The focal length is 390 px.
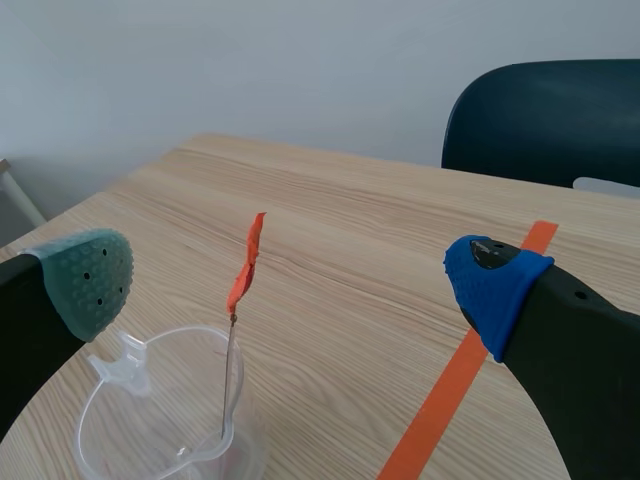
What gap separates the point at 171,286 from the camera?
0.430 metres

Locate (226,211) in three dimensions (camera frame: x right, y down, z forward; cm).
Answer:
(-13.5, -3.6, 53.2)

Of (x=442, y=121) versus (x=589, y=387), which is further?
(x=442, y=121)

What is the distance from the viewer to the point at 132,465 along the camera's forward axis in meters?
0.225

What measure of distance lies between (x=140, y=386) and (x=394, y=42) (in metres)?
0.898

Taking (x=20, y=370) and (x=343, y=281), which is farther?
(x=343, y=281)

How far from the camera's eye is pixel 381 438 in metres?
0.254

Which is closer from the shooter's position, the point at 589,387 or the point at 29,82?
the point at 589,387

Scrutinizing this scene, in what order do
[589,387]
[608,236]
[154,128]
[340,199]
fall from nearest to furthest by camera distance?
[589,387]
[608,236]
[340,199]
[154,128]

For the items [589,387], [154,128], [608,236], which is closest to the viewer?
[589,387]

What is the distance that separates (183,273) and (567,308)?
1.395 ft

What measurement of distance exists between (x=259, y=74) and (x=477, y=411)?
885mm

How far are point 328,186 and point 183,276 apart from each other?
21.4 centimetres

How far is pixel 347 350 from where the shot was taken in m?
0.314

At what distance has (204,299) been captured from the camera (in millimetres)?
401

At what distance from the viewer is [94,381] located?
1.138 feet

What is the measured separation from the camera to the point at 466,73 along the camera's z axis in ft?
3.122

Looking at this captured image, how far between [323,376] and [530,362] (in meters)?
0.234

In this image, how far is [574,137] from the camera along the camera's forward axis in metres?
0.467

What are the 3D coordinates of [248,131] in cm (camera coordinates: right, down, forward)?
(-20.2, -27.7, 101.7)

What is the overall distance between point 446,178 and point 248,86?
65.4cm

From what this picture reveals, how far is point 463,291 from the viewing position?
0.105 meters

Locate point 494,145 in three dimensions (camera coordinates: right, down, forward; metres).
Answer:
(0.228, -0.125, 0.526)
